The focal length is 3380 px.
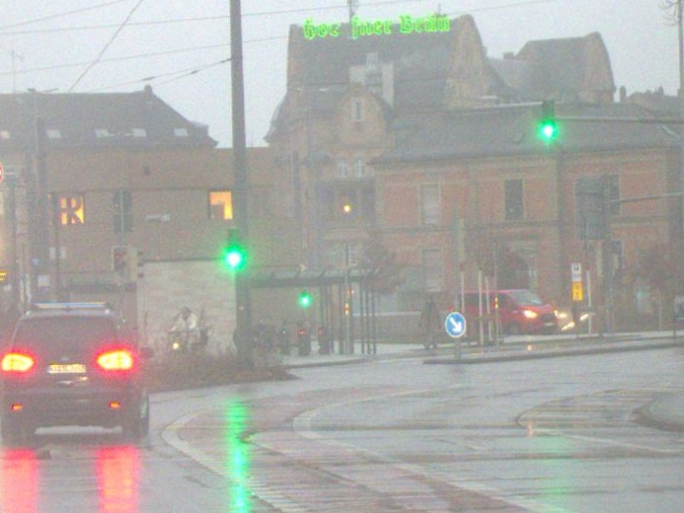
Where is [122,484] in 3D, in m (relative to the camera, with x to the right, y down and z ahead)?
(-3.58, 3.71, 55.17)

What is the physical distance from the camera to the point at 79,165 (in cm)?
5944

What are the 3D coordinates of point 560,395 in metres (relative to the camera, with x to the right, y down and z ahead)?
(2.68, 1.69, 41.49)

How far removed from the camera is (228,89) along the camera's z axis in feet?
181

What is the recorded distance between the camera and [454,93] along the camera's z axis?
136 ft

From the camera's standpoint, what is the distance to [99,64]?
59.5 meters

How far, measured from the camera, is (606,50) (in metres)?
41.4

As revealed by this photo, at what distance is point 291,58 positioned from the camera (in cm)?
5949

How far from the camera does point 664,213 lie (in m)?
41.2

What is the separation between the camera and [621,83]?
41.3m

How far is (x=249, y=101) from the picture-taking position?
5963 cm
